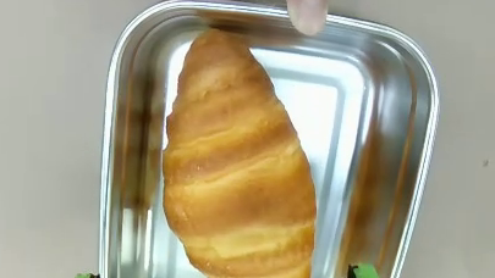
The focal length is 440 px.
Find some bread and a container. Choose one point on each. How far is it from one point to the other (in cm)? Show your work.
Bread: at (238, 182), depth: about 16.8 cm
Container: at (355, 84), depth: about 19.9 cm
Gap across the image: about 7.3 cm
Depth gap = 19.9 - 16.8 = 3.1 cm
Straight-line distance = sqrt(gap across the image^2 + depth gap^2) = sqrt(7.3^2 + 3.1^2) = 7.9 cm
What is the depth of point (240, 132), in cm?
16.6
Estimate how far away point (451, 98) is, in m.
0.204
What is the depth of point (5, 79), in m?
0.210
